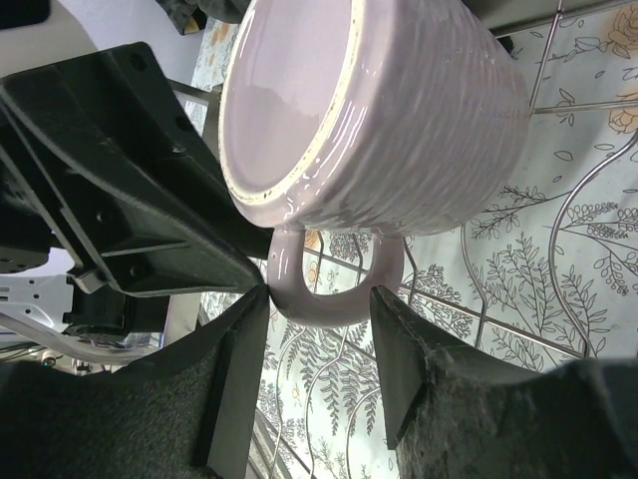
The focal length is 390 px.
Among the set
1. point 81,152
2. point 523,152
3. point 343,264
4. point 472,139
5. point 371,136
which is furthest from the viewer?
point 343,264

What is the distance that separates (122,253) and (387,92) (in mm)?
142

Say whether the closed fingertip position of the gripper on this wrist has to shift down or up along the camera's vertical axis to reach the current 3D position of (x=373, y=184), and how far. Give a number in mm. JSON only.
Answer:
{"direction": "up", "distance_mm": 35}

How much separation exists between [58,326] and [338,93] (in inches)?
19.42

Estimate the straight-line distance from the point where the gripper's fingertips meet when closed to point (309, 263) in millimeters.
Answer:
187

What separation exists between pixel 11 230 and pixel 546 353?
12.38 inches

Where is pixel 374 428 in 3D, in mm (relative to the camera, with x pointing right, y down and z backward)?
(34, 120, -253)

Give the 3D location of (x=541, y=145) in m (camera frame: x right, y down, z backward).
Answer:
(0.108, -0.049, -0.191)

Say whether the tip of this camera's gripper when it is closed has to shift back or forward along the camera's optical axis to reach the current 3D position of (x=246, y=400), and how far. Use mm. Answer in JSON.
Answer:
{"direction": "back", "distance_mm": 45}

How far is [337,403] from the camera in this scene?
285 mm

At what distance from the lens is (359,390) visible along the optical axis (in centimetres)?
26.9

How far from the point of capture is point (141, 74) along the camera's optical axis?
17.4 cm

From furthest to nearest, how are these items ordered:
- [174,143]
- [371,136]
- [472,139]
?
[174,143] → [472,139] → [371,136]

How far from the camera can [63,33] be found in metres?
0.172

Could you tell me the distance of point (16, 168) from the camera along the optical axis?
0.539 feet

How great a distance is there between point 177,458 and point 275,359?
304 millimetres

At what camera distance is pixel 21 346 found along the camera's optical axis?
0.760 metres

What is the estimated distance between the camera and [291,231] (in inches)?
5.18

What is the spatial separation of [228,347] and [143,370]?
0.022 metres

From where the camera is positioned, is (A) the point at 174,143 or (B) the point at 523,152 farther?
(B) the point at 523,152

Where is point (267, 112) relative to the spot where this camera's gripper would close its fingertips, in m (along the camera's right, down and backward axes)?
(-0.021, -0.071, -0.005)

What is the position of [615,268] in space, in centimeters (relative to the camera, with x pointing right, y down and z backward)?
(12.2, 1.0, -16.0)

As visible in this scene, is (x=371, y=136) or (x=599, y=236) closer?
(x=371, y=136)

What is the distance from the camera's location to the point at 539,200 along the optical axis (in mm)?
189

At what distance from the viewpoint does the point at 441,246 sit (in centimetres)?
23.1

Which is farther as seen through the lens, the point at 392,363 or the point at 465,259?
the point at 465,259

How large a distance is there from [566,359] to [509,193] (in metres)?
0.084
